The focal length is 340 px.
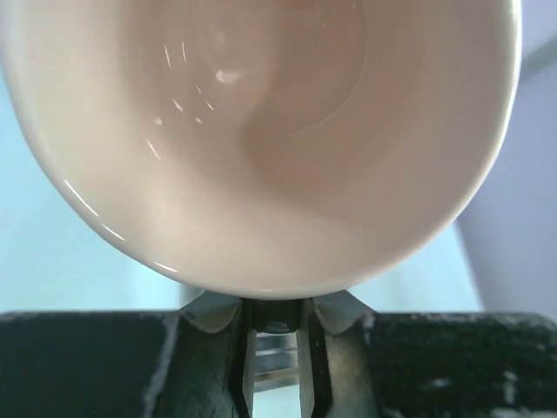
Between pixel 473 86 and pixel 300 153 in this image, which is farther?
pixel 300 153

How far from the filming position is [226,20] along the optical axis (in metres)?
0.125

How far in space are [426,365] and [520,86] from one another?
38.69 inches

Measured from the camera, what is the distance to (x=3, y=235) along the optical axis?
34.1 centimetres

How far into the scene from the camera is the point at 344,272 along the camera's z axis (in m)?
0.088

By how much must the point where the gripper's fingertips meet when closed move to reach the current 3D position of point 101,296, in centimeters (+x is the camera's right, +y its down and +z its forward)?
(-19.4, 7.5, 21.8)

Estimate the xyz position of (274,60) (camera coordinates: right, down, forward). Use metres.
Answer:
(-0.003, -0.060, 0.134)

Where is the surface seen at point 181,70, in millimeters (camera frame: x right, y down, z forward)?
(-36, -51, 122)

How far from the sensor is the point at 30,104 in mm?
76

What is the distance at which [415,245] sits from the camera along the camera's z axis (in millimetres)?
85

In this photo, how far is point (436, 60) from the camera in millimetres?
97

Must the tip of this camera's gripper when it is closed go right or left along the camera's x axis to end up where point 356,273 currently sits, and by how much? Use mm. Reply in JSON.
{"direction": "right", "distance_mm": 21}

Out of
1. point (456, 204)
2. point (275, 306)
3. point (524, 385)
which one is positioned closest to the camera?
point (524, 385)

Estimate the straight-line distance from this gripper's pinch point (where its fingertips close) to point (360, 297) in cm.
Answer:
45.9

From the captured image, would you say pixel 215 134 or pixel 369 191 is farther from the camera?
pixel 215 134

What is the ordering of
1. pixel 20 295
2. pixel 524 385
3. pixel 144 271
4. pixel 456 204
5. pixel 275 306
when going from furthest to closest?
pixel 144 271, pixel 20 295, pixel 275 306, pixel 456 204, pixel 524 385

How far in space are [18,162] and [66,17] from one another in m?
0.374

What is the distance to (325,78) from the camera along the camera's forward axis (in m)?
0.133

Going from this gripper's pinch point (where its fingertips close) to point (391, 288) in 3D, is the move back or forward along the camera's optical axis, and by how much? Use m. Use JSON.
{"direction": "forward", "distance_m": 0.467}

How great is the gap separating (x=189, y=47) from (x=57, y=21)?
47 mm

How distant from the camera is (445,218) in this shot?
0.085 meters

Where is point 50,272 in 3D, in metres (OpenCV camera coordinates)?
(-0.241, 0.063, 0.351)

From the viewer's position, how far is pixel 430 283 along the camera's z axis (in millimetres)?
684

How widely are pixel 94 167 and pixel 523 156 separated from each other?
91.7 centimetres

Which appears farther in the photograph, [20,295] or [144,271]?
[144,271]

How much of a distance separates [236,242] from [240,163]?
0.037 m

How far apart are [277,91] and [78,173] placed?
0.082m
